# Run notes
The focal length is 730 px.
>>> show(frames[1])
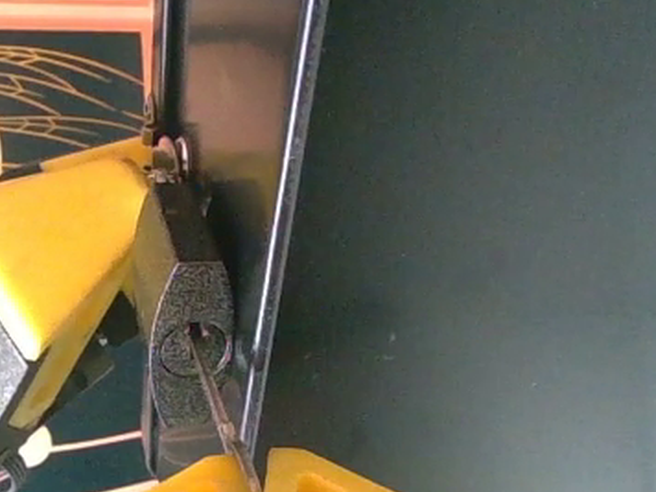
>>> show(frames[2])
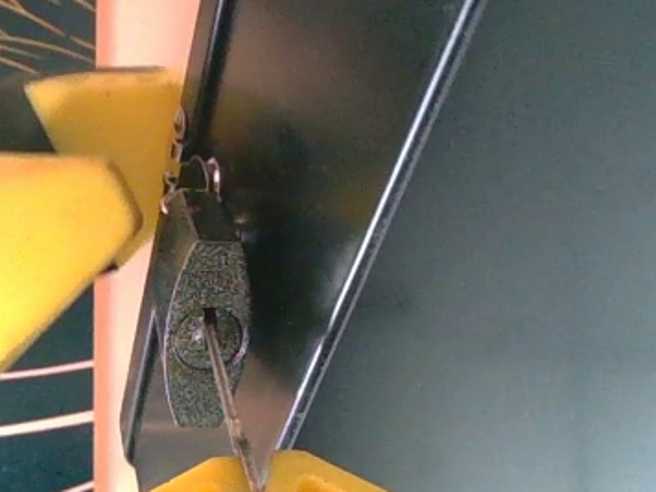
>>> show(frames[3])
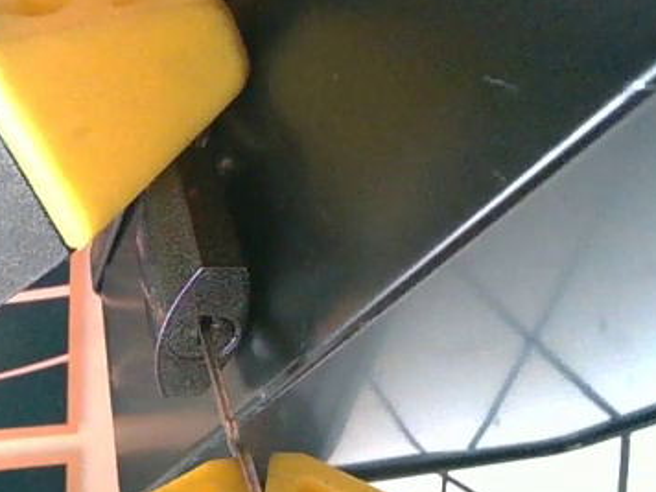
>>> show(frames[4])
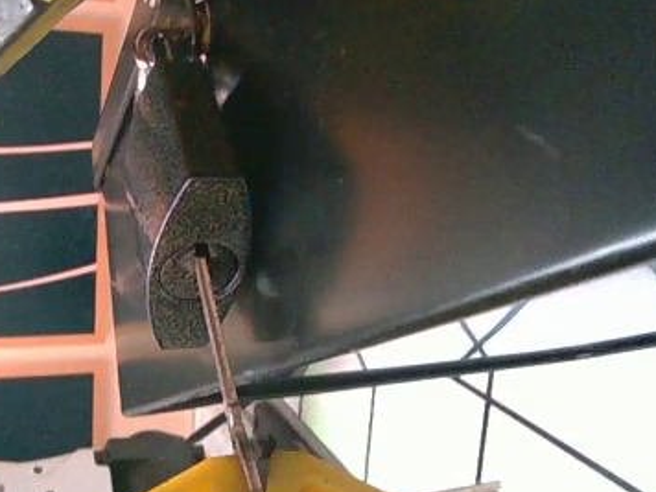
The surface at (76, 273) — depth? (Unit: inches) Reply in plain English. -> Looking through the camera, the surface at (76, 273) is about 28.3 in away.
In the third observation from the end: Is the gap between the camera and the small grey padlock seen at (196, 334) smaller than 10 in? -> yes
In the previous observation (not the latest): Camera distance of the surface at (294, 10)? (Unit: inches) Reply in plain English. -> The surface at (294, 10) appears at a camera distance of 4.0 in.
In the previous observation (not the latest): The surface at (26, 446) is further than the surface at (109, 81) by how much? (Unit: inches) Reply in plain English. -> With the surface at (109, 81) set to zero depth, the surface at (26, 446) sits at 24.9 in.
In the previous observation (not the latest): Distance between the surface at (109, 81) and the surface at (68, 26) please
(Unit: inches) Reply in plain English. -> Measured point to point, the surface at (109, 81) and the surface at (68, 26) are 0.4 in apart.
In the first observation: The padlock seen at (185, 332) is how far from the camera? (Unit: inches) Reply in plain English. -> Judging by eye, the padlock seen at (185, 332) is 4.9 in from the camera.
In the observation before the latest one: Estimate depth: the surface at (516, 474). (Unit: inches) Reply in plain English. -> From the lens, the surface at (516, 474) is about 12.6 in away.
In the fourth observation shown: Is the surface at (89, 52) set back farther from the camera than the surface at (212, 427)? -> yes
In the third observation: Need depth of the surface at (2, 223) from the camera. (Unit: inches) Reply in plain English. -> Relative to the camera, the surface at (2, 223) sits at a depth of 4.1 in.
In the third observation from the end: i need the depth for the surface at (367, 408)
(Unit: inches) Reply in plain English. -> The surface at (367, 408) appears at a camera distance of 4.6 in.
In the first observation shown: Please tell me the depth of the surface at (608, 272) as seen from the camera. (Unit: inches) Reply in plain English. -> Judging by eye, the surface at (608, 272) is 5.0 in from the camera.
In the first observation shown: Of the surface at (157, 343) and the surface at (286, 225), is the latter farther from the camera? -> no
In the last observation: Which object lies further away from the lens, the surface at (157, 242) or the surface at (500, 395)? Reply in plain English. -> Seen from the camera, of the surface at (157, 242) and the surface at (500, 395) the further one is the surface at (500, 395).
